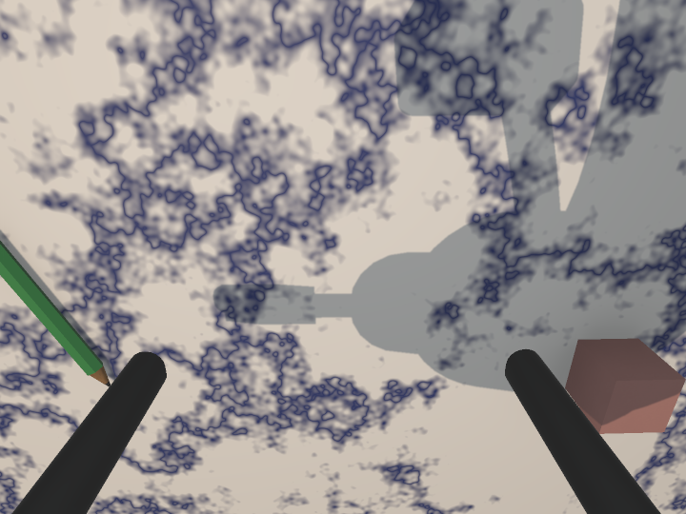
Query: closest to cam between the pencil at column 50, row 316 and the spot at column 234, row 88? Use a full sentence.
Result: In the depth comparison of the pencil at column 50, row 316 and the spot at column 234, row 88, the closer one is the spot at column 234, row 88.
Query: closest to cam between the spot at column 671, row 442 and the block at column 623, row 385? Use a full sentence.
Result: In the depth comparison of the spot at column 671, row 442 and the block at column 623, row 385, the closer one is the block at column 623, row 385.
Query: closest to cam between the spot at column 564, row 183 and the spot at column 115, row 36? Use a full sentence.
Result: In the depth comparison of the spot at column 564, row 183 and the spot at column 115, row 36, the closer one is the spot at column 115, row 36.
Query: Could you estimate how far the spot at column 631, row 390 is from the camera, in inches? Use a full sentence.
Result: Seen from the camera, the spot at column 631, row 390 lies at a depth of 6.5 in.
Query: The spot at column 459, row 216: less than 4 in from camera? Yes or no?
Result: No.
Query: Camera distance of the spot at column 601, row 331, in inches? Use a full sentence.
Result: The distance from the camera to the spot at column 601, row 331 comes out to 7.4 in.
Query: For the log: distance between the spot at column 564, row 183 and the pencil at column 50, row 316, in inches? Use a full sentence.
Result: A string stretched from the spot at column 564, row 183 to the pencil at column 50, row 316 would measure 8.1 in.
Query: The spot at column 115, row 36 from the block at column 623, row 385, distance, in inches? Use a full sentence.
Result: From the spot at column 115, row 36 to the block at column 623, row 385 it is 8.7 in.
